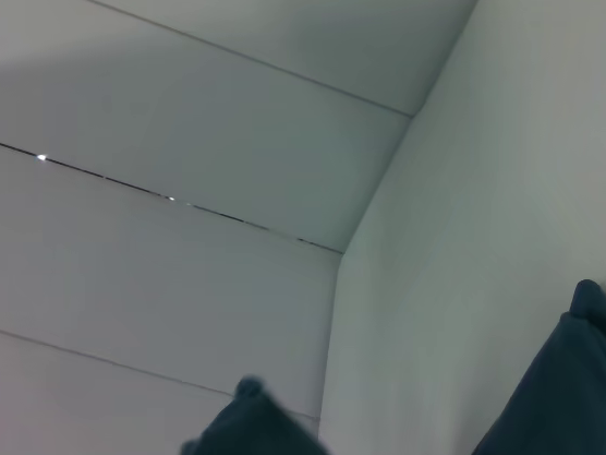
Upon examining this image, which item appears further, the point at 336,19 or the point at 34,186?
the point at 34,186

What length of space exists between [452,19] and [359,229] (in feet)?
1.478

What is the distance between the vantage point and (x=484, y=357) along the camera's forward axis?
1.857 feet

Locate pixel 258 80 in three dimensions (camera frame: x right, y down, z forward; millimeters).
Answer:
(-74, -248, 1120)

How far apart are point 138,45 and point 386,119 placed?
431 millimetres

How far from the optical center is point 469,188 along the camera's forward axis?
2.428 feet

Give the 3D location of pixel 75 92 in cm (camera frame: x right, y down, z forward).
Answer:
(-40.3, -24.0, 120.1)

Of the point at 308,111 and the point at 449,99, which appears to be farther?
the point at 308,111

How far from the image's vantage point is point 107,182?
131.9cm

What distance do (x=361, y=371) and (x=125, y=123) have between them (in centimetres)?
63.3

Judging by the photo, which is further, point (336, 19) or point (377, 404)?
point (336, 19)

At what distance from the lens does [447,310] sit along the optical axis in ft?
2.250

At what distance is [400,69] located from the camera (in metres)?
1.066

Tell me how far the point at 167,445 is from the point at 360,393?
324mm

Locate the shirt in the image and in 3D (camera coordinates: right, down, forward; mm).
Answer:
(583, 422), at (165, 115, 387)

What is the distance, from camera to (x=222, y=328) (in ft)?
3.861

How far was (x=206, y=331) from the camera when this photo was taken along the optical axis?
1167 millimetres

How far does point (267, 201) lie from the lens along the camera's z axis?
51.01 inches
